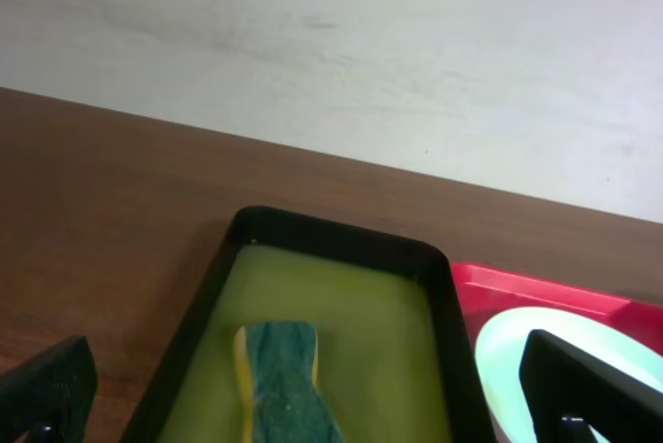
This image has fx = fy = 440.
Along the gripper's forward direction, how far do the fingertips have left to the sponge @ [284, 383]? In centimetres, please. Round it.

12 cm

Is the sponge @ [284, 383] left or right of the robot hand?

left

